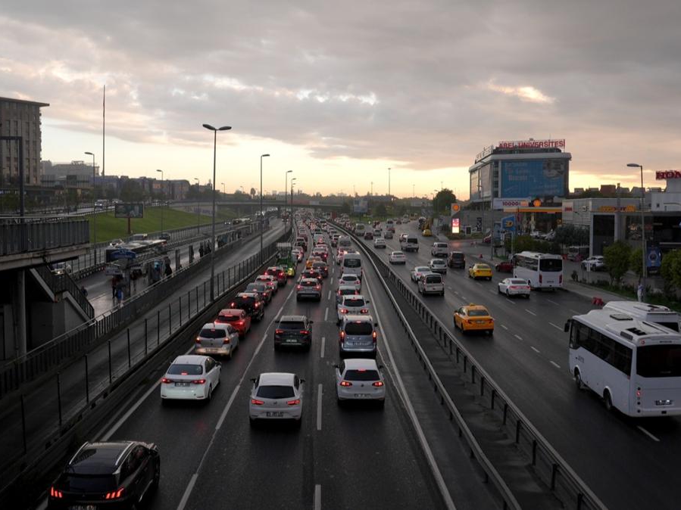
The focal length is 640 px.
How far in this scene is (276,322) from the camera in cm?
3420

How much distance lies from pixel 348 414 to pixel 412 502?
6.15m

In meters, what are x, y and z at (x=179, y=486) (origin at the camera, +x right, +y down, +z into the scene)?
(-3.21, 4.66, 12.90)

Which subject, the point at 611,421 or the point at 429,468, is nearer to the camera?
the point at 429,468

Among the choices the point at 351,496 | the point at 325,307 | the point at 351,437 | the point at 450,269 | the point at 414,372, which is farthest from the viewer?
the point at 450,269

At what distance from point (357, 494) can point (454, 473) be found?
229 cm

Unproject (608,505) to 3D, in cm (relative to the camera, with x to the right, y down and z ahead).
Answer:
(509, 477, 1188)

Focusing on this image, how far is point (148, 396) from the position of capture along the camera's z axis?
66.5ft

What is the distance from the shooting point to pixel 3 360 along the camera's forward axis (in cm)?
2517

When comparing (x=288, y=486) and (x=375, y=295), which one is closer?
(x=288, y=486)

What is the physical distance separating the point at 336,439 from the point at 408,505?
13.9 feet

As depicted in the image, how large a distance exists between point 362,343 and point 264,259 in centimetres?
4533

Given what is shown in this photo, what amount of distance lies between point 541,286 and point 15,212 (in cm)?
5514

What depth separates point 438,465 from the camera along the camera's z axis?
45.4 ft

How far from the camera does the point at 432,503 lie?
473 inches

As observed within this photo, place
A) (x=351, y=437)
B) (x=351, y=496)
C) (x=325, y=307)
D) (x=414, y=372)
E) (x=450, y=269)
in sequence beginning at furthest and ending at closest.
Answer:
(x=450, y=269)
(x=325, y=307)
(x=414, y=372)
(x=351, y=437)
(x=351, y=496)

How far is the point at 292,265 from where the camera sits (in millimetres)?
62056

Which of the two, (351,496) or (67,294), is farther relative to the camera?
(67,294)

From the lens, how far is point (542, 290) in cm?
5013

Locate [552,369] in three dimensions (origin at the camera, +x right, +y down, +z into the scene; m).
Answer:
(7.91, 4.28, 23.41)

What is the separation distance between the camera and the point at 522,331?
104 ft

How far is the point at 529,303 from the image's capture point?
4251 cm

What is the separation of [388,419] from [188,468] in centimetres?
589
